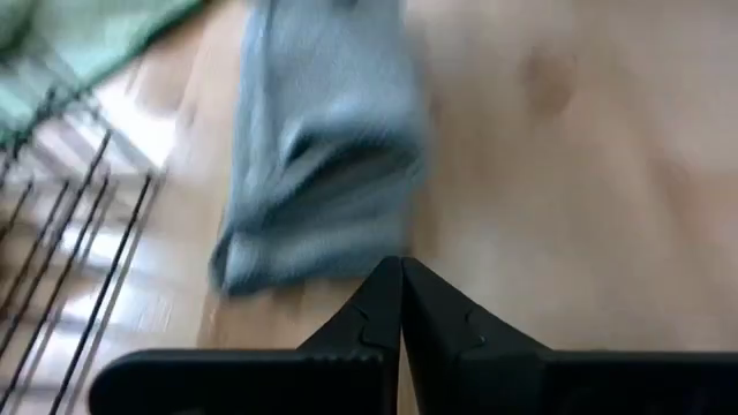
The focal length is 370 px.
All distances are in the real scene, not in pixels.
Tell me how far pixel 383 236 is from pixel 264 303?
57mm

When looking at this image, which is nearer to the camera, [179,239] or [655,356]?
[655,356]

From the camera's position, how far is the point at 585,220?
134 mm

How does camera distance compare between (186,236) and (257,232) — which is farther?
(186,236)

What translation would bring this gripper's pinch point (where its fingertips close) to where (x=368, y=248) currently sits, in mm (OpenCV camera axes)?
(-11, -6, 25)

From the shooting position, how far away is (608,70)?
162mm

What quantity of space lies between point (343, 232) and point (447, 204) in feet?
0.15

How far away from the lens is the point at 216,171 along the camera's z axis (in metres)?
0.19

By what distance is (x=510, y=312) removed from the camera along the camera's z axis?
0.413 feet

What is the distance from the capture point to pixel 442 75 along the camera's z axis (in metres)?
0.18

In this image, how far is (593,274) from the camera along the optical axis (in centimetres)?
12.5

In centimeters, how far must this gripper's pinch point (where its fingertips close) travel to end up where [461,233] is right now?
4.3

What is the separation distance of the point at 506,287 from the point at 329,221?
2.62 inches

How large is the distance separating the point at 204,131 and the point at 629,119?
0.21 m

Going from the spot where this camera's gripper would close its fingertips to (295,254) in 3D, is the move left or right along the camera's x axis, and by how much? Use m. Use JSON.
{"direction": "left", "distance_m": 0.037}

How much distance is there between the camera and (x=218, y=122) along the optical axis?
20.9 centimetres

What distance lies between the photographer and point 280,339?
0.462 feet

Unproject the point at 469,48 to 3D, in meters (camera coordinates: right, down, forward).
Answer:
(0.050, -0.082, 0.189)

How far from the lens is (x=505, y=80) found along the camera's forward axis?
6.85 inches

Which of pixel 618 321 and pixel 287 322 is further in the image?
pixel 287 322

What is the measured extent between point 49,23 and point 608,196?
0.39 meters

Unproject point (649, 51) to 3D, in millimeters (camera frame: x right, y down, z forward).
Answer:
(122, -70, 162)

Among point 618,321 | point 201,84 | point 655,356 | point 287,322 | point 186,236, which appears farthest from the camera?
point 201,84

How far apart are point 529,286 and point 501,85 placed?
95 millimetres

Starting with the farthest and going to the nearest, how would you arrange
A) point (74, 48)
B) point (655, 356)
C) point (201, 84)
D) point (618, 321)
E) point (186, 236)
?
point (74, 48) > point (201, 84) > point (186, 236) > point (618, 321) > point (655, 356)

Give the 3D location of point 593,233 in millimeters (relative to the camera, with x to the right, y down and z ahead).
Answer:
(79, 8, 132)

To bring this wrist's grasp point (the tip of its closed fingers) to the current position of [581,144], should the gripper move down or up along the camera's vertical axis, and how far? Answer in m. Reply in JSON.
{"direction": "up", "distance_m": 0.046}
